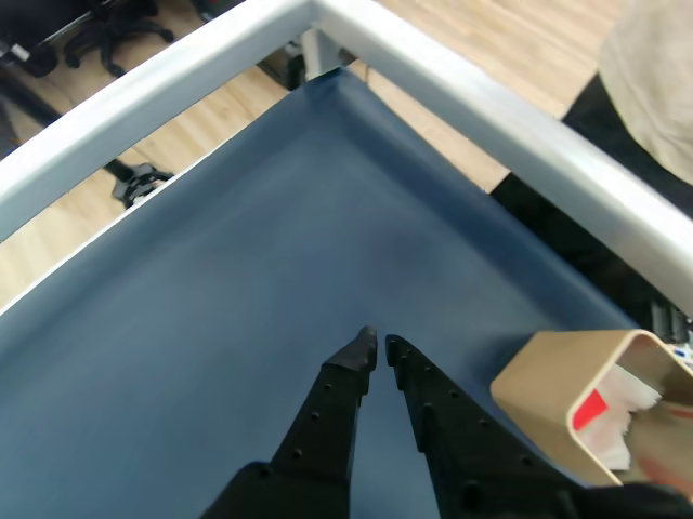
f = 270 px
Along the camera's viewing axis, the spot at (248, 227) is 0.173 metres out.
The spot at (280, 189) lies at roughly 0.180 metres from the camera.
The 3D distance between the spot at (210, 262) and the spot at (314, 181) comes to 0.086 metres.
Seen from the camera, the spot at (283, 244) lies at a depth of 0.171 metres.
